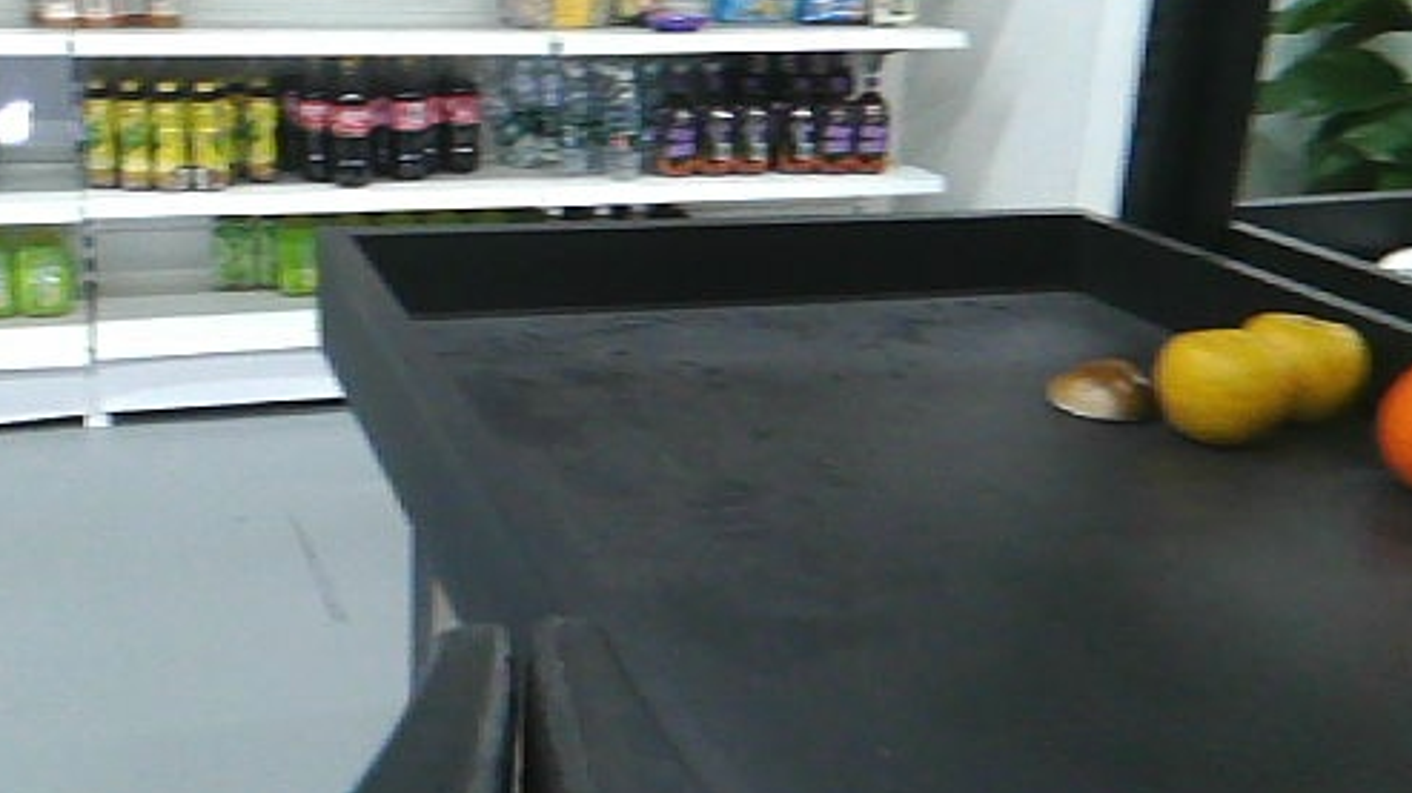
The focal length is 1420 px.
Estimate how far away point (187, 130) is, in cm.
268.1
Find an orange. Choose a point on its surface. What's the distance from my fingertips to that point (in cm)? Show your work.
Where the fingertips would meet: pixel (513, 730), depth ~ 12.0 cm
Orange: pixel (1407, 413), depth ~ 88.5 cm
Forward = object depth - fingertip depth = 88.5 - 12.0 = 76.5 cm
Right of the fingertips ~ 55.4 cm
Down from the fingertips ~ -0.8 cm
Total distance = sqrt(forward**2 + right**2 + down**2) = sqrt(76.5**2 + 55.4**2 + (-0.8)**2) = 94.5 cm
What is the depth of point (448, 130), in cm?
289.2
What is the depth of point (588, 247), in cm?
118.4
